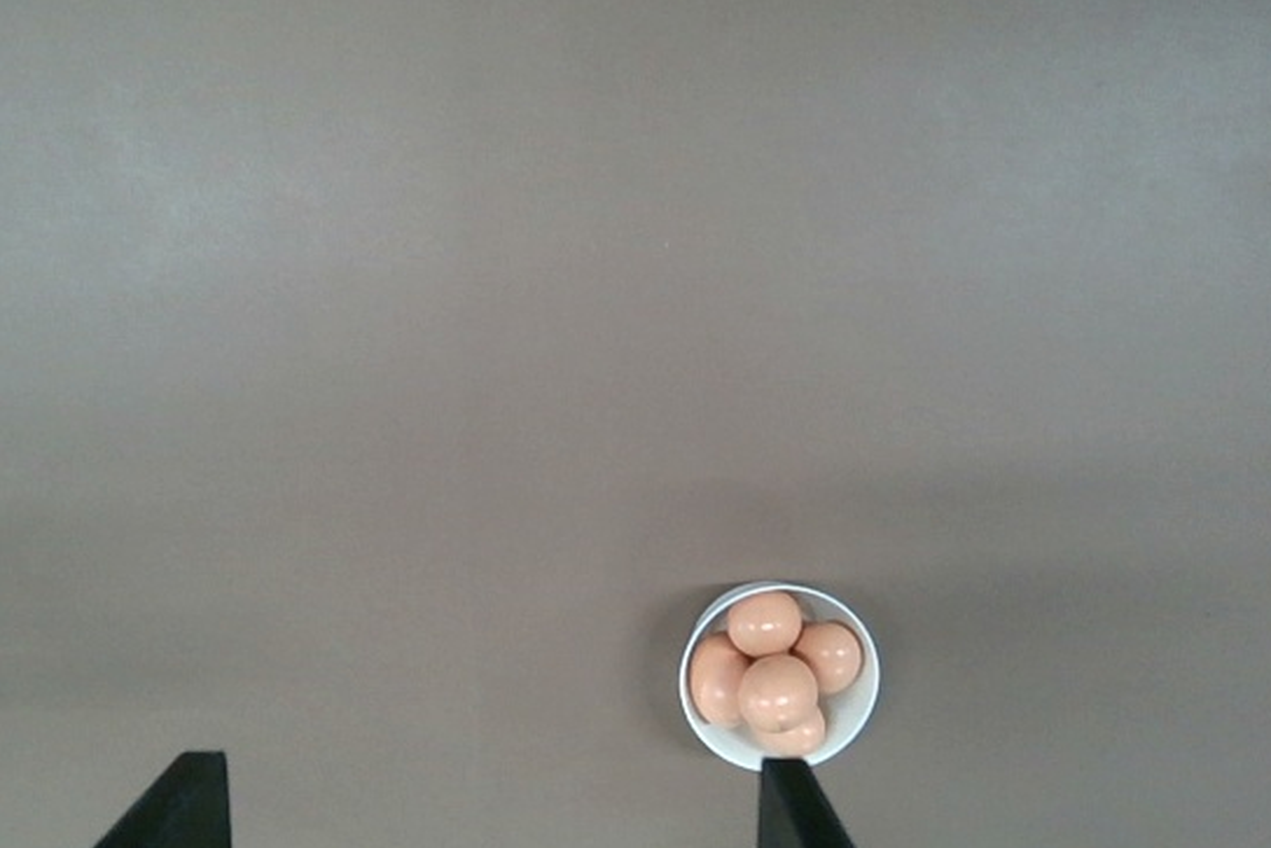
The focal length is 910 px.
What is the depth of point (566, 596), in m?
0.577
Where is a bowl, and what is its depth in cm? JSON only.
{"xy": [849, 706], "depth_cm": 54.1}
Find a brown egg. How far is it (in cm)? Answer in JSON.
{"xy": [776, 694], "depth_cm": 50.4}
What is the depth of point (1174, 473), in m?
0.555
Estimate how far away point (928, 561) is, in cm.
56.8
